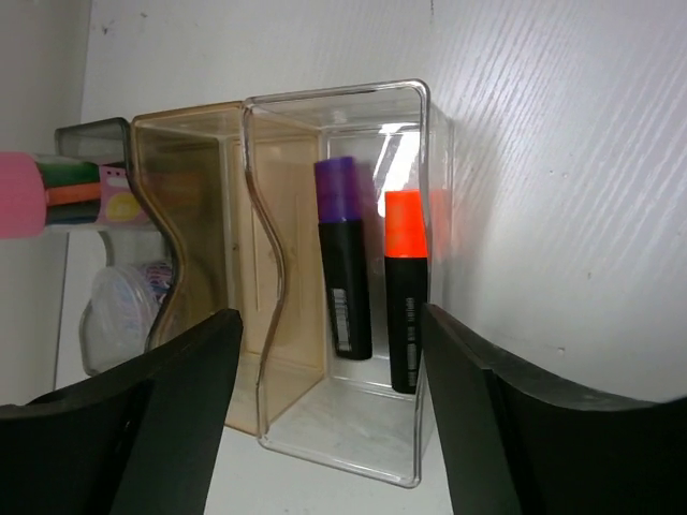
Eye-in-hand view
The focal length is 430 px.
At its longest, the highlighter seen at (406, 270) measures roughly 10.2cm.
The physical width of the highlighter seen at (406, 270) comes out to 2.0cm.
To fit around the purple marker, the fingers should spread 2.2cm.
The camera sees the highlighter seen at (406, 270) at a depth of 20.5cm.
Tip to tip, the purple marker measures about 10.5cm.
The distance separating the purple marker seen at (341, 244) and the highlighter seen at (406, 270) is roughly 3.6cm.
